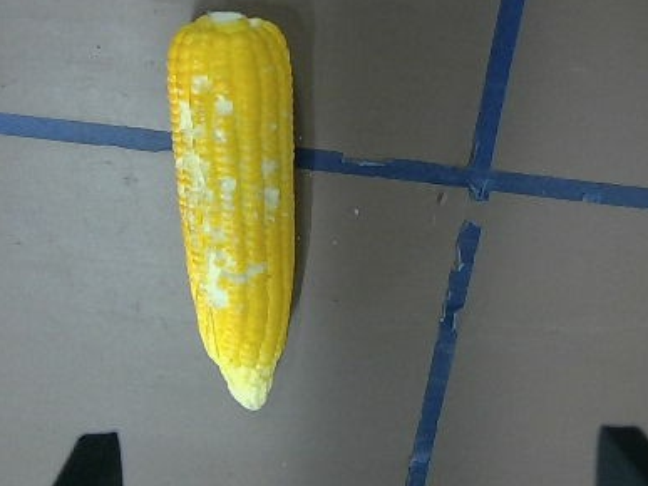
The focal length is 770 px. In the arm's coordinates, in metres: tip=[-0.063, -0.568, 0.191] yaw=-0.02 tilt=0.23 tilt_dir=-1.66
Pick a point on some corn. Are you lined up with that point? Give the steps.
Corn: pixel (230, 72)
Where the gripper would land: (326, 151)
Error right in the picture ≈ -0.038 m
Error up in the picture ≈ 0.046 m
Picture right, in the arm's axes = (cos(yaw), sin(yaw)) = (cos(-0.02), sin(-0.02)) = (1.000, -0.020)
Picture up, in the arm's axes = (-sin(yaw), cos(yaw)) = (0.020, 1.000)
Move = error right · picture right + error up · picture up = -0.038 · (1.000, -0.020) + 0.046 · (0.020, 1.000) = (-0.037, 0.047) m
New position = tip + move = (-0.063, -0.568) + (-0.037, 0.047) = (-0.100, -0.521) m
Length of the move = √((-0.037)² + 0.047²) = 0.060 m
Lined up (within 0.02 m)? 0.060 ≥ 0.02, so no
